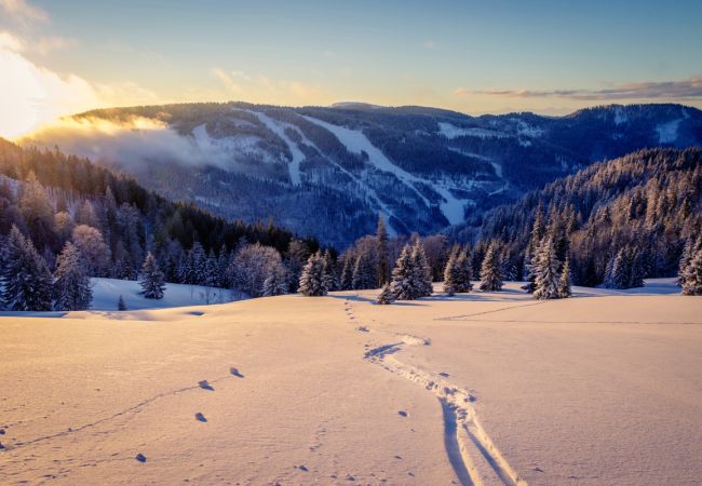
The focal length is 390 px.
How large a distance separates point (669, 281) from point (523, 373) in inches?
3147

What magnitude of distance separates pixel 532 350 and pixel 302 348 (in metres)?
8.59

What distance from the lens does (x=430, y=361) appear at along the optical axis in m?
12.9

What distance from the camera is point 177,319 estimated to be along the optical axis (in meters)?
26.0

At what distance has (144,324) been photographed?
60.3 ft

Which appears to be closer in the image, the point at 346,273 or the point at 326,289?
the point at 326,289

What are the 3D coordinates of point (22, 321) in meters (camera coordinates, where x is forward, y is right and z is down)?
(16.06, -13.61, 3.24)

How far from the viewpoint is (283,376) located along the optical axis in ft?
35.0

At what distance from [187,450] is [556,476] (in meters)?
6.14

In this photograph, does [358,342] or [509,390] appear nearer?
[509,390]

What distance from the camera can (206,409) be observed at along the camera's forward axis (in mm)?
8297

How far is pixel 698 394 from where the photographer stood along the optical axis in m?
9.82

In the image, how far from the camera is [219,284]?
79500mm

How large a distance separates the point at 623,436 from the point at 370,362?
6.91 metres

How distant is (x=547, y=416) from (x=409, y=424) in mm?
3085

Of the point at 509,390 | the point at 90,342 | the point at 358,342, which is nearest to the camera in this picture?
the point at 509,390

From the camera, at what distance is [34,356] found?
1071 cm

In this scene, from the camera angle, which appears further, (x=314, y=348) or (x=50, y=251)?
(x=50, y=251)

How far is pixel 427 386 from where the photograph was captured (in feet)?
34.6

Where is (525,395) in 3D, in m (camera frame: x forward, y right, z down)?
(9.69, 4.35, 3.81)

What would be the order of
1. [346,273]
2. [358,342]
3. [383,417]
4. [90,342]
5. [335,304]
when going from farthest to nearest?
[346,273]
[335,304]
[358,342]
[90,342]
[383,417]

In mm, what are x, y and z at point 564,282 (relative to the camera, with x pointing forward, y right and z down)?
(43844, 24095, 4453)

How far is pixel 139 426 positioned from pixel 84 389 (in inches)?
98.4
